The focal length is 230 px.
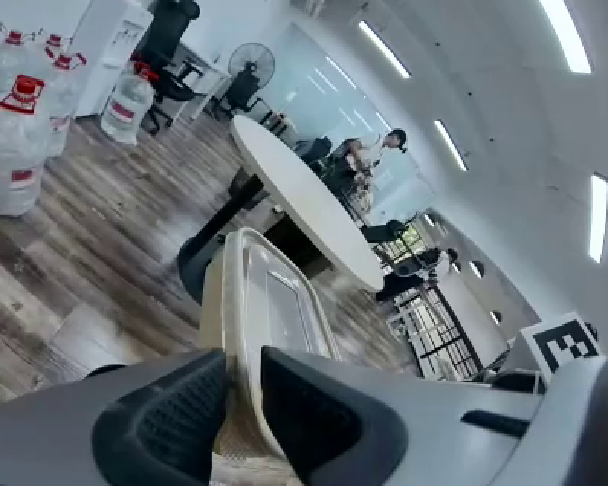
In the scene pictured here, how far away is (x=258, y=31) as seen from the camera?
11.389 ft

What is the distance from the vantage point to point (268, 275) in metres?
0.174

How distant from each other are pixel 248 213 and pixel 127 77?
1.611 m

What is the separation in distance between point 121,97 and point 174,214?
95.4 cm

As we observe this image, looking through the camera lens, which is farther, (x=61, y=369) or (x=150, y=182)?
(x=150, y=182)

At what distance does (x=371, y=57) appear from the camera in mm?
4507

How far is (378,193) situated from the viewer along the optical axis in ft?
19.762

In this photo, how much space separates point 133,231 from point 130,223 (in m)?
0.053

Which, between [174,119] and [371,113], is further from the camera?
[371,113]

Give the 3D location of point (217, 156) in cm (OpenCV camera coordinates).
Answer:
(-103.4, -108.5, 264.5)

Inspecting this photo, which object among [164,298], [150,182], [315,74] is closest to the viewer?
[164,298]

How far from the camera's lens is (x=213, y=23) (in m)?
2.182

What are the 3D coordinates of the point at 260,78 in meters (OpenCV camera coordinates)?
(-0.703, -3.210, 3.940)

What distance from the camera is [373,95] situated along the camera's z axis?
198.23 inches

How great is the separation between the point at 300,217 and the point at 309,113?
525.5cm

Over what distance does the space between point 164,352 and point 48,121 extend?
102.7cm

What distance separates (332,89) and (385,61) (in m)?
1.384

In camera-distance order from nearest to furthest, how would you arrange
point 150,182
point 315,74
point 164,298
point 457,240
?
point 164,298
point 150,182
point 315,74
point 457,240

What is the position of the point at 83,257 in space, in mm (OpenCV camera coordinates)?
(-918, 69, 708)

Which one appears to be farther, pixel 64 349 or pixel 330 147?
pixel 330 147

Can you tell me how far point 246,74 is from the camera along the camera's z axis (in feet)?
12.266

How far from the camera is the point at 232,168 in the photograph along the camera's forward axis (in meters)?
2.760

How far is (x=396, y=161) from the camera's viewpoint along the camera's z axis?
565.3cm
